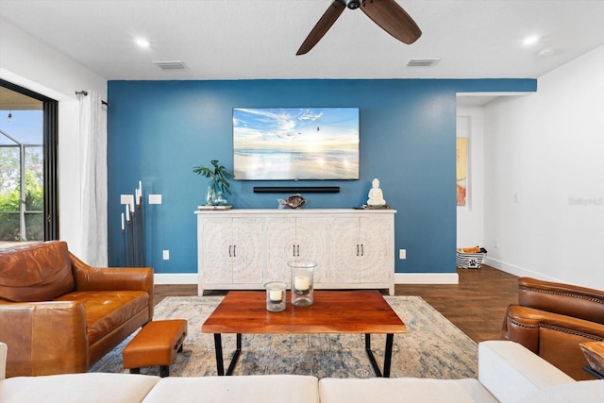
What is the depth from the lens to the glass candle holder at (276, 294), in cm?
181.3
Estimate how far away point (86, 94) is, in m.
3.373
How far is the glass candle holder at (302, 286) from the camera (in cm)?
192.0
